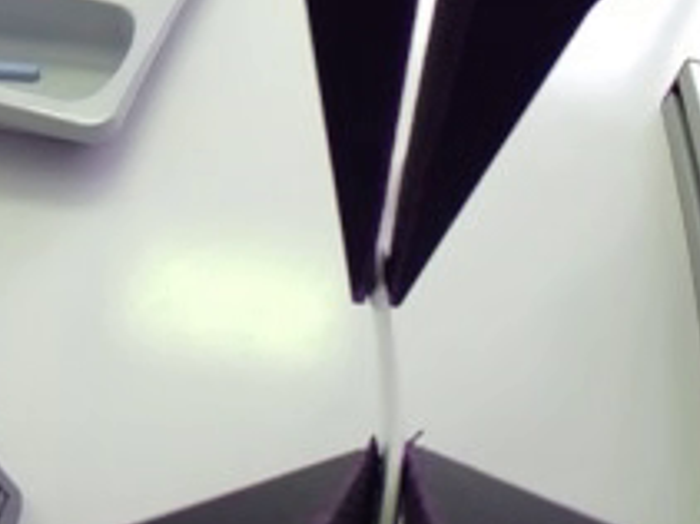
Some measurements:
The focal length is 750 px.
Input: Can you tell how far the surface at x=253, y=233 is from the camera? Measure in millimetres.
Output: 327
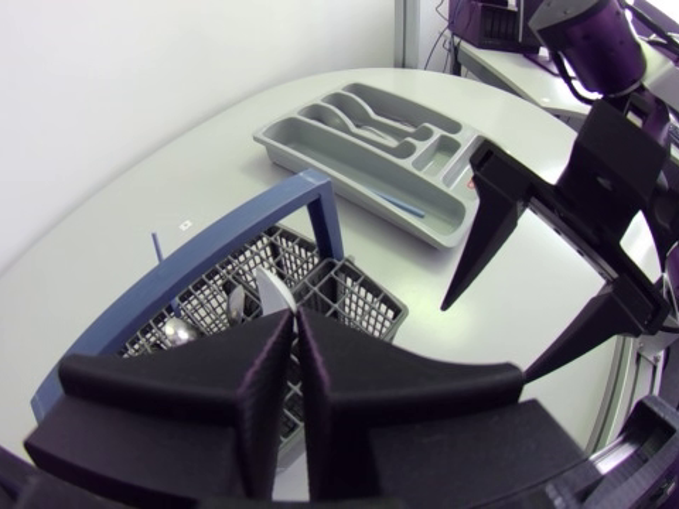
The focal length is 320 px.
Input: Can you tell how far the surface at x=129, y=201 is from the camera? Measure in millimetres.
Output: 481
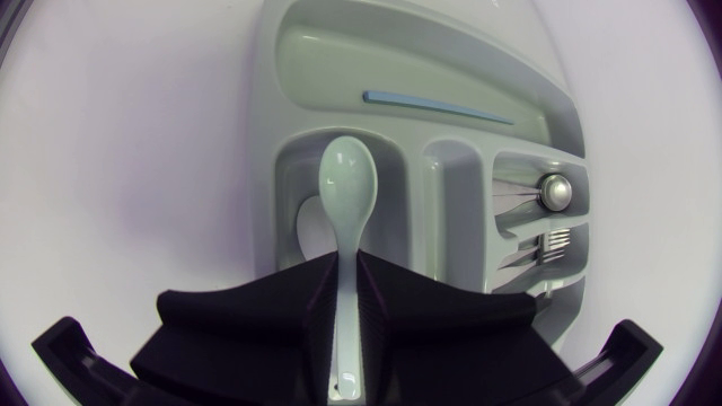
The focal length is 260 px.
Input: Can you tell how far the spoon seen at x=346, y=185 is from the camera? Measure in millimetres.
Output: 103
